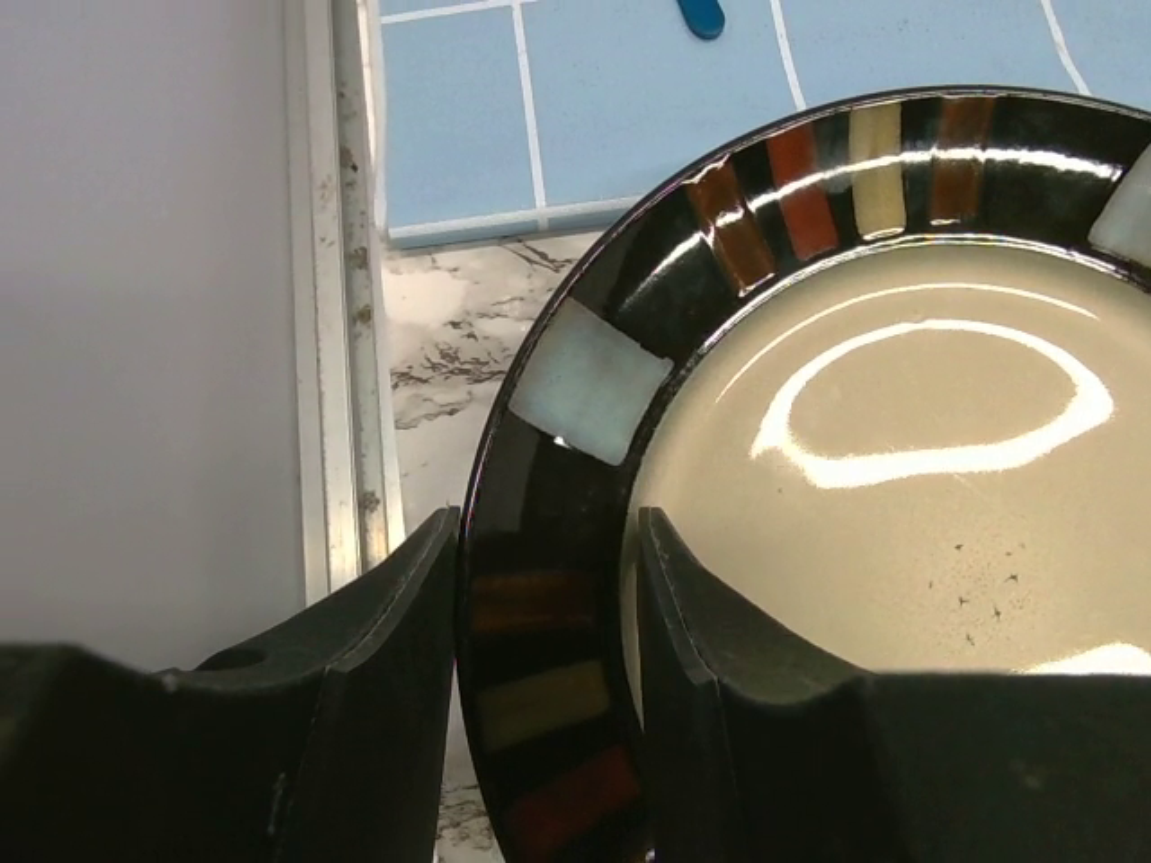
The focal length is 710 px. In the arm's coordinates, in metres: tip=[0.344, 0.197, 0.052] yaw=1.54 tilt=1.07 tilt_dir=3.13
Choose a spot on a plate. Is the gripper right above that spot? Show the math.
Plate: pixel (856, 346)
Spot straight below the gripper: (550, 528)
Error right in the picture: about 0.070 m
Error up in the picture: about 0.041 m
Picture right, in the arm's axes = (cos(yaw), sin(yaw)) = (cos(1.54), sin(1.54)) = (0.031, 1.000)
Picture up, in the arm's axes = (-sin(yaw), cos(yaw)) = (-1.000, 0.031)
Move = error right * picture right + error up * picture up = 0.070 * (0.031, 1.000) + 0.041 * (-1.000, 0.031) = (-0.039, 0.071) m
New position = tip + move = (0.344, 0.197) + (-0.039, 0.071) = (0.305, 0.268) m
Length of the move = sqrt((-0.039)^2 + 0.071^2) = 0.081 m
Lined up (within 0.02 m)? 0.081 >= 0.02, so no
